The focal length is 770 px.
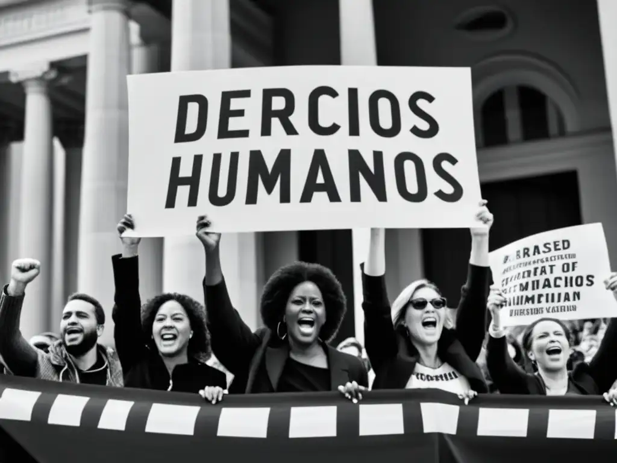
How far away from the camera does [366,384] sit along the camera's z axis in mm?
4680

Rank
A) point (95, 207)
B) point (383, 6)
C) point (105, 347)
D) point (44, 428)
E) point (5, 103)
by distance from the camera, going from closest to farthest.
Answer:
point (44, 428), point (105, 347), point (95, 207), point (383, 6), point (5, 103)

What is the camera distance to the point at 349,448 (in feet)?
13.9

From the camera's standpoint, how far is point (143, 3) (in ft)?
60.8

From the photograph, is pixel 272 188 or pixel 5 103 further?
pixel 5 103

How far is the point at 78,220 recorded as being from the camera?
28.3m

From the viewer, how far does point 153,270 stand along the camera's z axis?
64.4 ft

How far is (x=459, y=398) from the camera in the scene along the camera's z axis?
14.4 feet

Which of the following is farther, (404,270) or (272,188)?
(404,270)

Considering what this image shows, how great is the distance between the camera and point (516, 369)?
190 inches

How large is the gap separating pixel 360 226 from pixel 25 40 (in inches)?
765

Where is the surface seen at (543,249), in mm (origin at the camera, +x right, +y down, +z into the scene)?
(1969, 154, 6465)

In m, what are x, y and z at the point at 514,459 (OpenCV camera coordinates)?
(1.14, 1.26, 4.25)

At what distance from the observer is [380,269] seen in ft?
15.6

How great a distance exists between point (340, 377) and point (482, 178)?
1642 cm

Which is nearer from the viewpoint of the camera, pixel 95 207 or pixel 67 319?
pixel 67 319

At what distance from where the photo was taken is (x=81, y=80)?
2416cm

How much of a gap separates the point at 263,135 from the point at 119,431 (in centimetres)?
212

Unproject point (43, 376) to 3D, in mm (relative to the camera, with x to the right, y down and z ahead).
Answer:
(-1628, 891, 4738)

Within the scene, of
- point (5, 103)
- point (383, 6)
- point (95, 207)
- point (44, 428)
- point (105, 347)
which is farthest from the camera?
point (5, 103)

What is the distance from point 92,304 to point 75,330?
0.25m

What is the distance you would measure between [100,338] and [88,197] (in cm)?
430

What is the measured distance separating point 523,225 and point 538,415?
52.9ft
